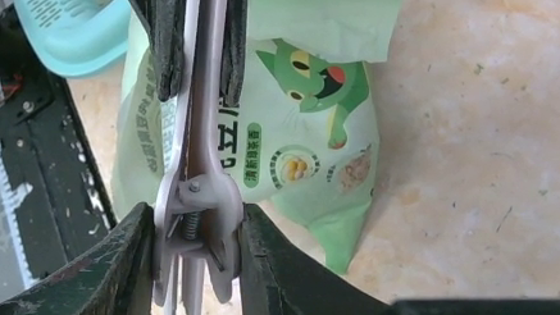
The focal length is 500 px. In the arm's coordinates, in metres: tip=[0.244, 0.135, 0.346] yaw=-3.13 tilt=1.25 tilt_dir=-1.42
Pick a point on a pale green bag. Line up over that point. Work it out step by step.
Pale green bag: pixel (299, 140)
Where the gripper would land: (200, 213)
Offset right in the picture ≈ -0.013 m (measured in the arm's xy plane; from this camera angle, the point appears right of the landing spot)
Offset up in the picture ≈ 0.098 m
Picture right, in the arm's axes = (cos(yaw), sin(yaw)) = (cos(-3.13), sin(-3.13)) = (-1.000, -0.012)
Picture up, in the arm's axes = (-sin(yaw), cos(yaw)) = (0.012, -1.000)
Move = offset right × picture right + offset up × picture up = -0.013 × (-1.000, -0.012) + 0.098 × (0.012, -1.000) = (0.014, -0.098) m
Goal = tip + move = (0.244, 0.135) + (0.014, -0.098) = (0.258, 0.037) m
Length of the move = √(0.014² + (-0.098)²) = 0.099 m
Already lined up (within 0.02 m)? 0.099 ≥ 0.02, so no
